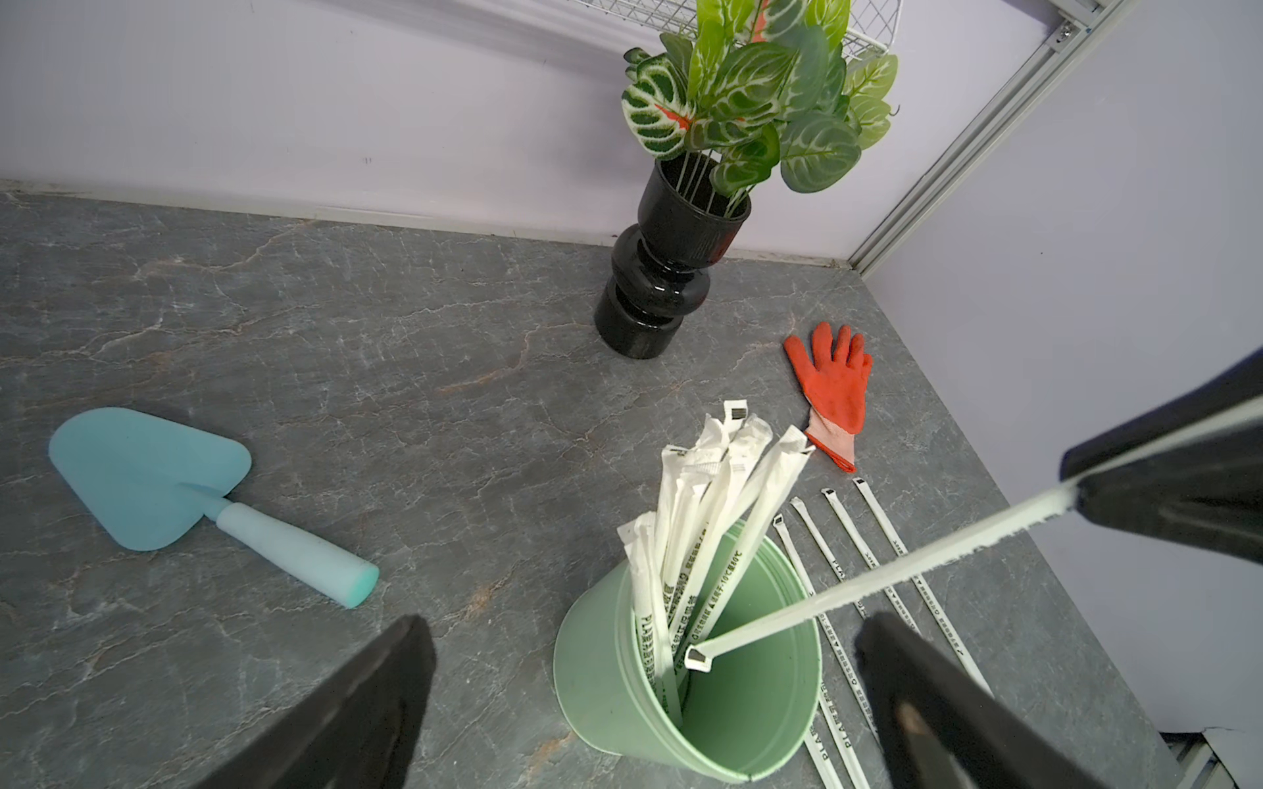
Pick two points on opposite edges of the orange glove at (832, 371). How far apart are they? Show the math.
Physical size ≈ 19.0 cm
Endpoints: (820, 323), (854, 456)
Apparent size = sqrt((854 - 820)^2 + (456 - 323)^2) = 137 px
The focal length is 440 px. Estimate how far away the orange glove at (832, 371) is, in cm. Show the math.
Distance = focal length * physical size / apparent size = 440 * 19.0 / 137 = 61.0 cm
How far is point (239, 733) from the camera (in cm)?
24.3
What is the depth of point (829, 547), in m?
0.454
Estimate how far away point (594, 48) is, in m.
0.423
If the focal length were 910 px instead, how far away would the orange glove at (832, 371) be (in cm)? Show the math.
Distance = focal length * physical size / apparent size = 910 * 19.0 / 137 = 126.2 cm
